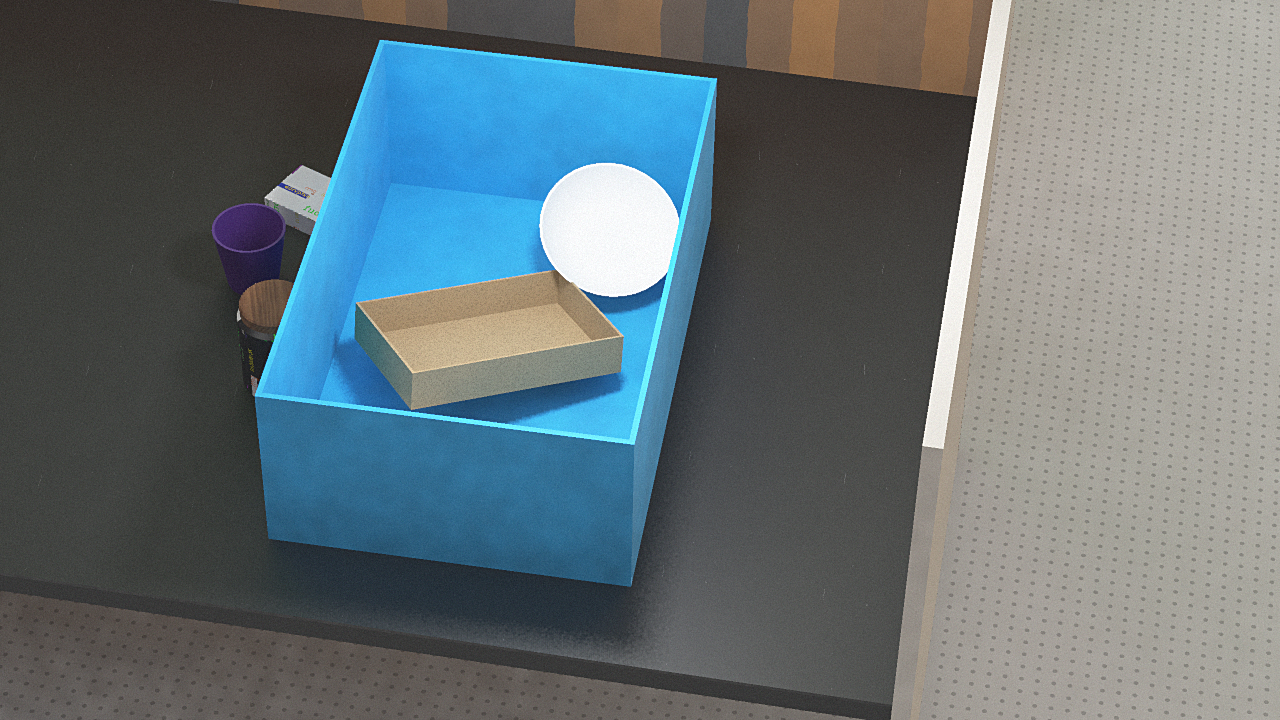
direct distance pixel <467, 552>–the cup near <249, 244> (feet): 1.8
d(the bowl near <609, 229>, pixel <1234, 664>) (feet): 3.6
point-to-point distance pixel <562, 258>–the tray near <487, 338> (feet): 0.5
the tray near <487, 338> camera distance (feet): 11.8
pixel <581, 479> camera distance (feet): 10.8
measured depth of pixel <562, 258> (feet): 12.1
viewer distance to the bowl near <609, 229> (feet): 12.2
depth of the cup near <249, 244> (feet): 12.2
